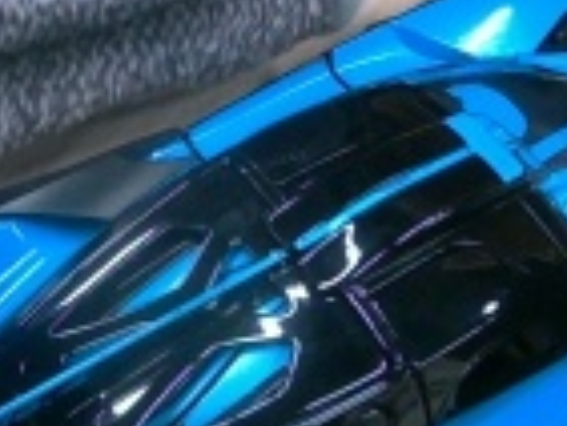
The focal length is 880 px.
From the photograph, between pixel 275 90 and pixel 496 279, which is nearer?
pixel 496 279

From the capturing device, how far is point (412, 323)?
0.312 feet

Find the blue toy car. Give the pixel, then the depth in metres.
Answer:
(343, 299), 0.095 metres

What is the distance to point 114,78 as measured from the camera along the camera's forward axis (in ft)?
0.420

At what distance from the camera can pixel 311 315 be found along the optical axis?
9.4cm

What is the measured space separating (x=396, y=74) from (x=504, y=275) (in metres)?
0.038

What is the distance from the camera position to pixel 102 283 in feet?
0.324

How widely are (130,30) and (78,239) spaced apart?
36 mm

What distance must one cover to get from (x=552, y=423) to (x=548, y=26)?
65mm

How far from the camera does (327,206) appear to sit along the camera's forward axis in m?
0.100

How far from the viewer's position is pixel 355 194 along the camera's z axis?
0.330ft

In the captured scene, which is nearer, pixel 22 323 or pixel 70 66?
pixel 22 323

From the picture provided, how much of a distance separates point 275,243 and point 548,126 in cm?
4.7

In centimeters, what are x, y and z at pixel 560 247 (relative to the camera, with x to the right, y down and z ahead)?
(3.2, 0.4, 10.5)

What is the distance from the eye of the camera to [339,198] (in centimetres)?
10.1

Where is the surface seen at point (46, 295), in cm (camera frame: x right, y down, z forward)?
(-2.7, 0.9, 9.9)

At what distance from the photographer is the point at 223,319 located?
9.4 centimetres
